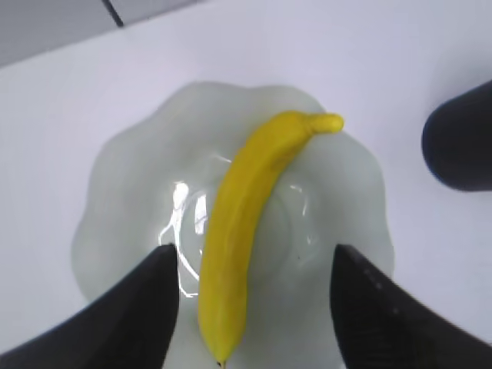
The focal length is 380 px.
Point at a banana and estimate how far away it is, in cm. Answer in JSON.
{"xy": [242, 230], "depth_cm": 28.5}
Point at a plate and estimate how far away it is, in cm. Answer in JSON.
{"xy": [130, 193], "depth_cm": 28.2}
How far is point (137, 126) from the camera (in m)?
0.279
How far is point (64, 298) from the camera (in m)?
0.314
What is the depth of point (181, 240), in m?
0.322
